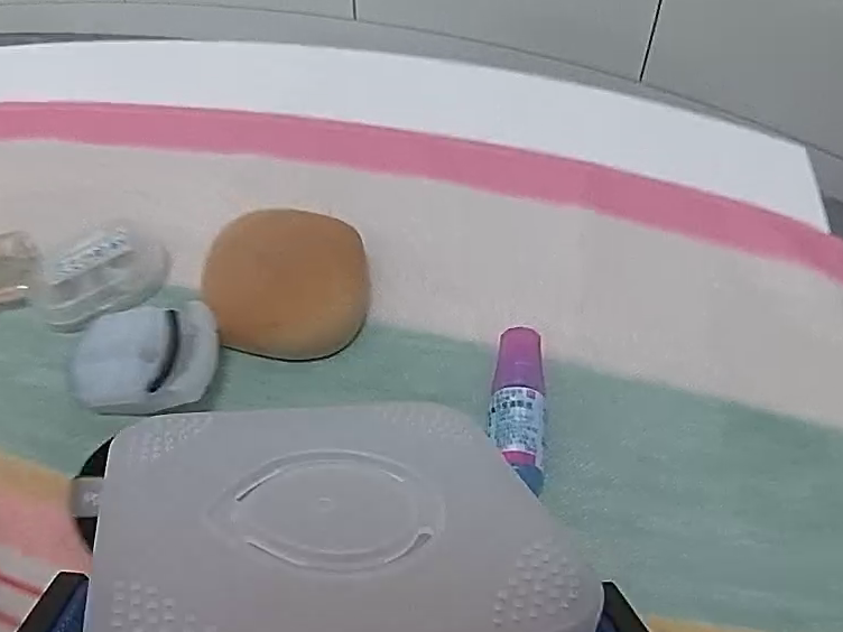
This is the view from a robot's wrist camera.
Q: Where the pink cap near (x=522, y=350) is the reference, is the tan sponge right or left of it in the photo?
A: left
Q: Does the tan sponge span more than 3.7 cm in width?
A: Yes.
